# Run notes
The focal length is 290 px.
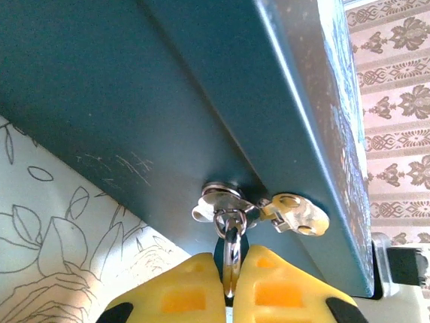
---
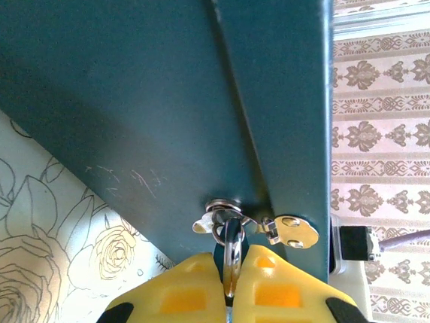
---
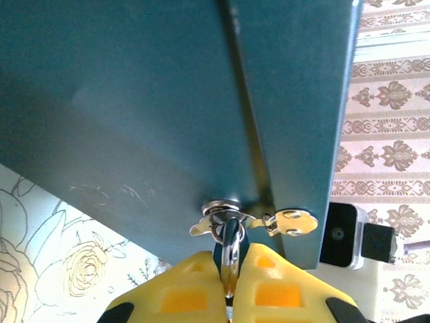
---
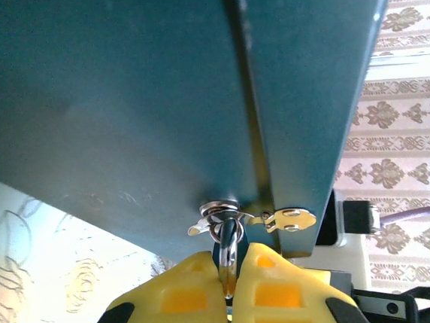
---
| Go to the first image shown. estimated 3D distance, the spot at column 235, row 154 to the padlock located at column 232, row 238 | 2.5 centimetres |
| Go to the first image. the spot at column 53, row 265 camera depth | 8.4 centimetres |
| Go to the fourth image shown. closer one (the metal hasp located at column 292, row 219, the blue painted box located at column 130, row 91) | the blue painted box |
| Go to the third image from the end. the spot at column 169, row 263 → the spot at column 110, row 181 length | 7.8 centimetres |
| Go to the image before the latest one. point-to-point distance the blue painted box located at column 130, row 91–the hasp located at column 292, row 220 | 5.8 centimetres |
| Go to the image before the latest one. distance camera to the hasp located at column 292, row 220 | 8.5 centimetres |
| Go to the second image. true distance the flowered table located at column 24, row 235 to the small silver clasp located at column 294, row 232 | 7.6 centimetres |
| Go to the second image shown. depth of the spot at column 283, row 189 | 7.3 centimetres |
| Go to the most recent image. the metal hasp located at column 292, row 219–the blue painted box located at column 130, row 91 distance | 6.0 centimetres |
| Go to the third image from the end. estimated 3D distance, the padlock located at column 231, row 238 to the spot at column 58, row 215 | 5.4 centimetres |
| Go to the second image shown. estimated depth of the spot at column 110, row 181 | 9.2 centimetres |
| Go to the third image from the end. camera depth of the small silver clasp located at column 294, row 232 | 8.8 centimetres |
